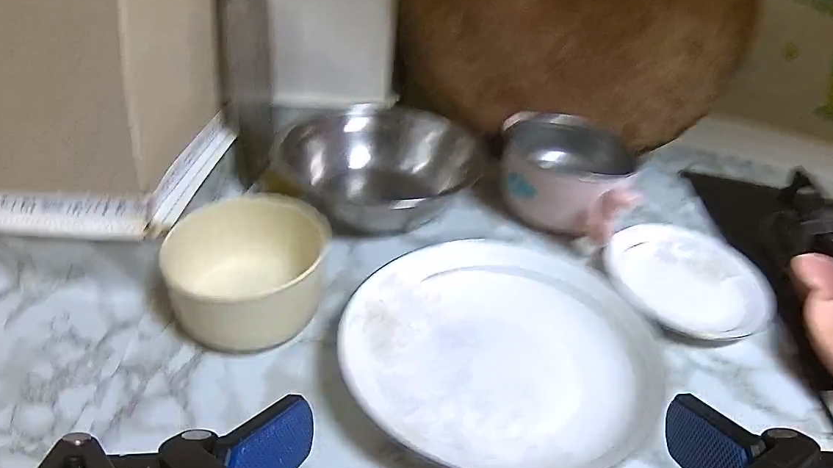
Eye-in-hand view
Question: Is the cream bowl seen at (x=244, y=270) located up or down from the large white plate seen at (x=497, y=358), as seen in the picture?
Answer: up

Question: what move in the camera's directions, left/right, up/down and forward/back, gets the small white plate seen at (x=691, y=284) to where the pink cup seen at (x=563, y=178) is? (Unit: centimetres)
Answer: left: 12.4 cm, up: 8.9 cm, back: 3.4 cm

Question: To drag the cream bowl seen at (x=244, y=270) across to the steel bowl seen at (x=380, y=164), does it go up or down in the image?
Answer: up

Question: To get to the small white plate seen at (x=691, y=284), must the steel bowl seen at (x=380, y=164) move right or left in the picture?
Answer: right

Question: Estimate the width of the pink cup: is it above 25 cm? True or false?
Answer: false

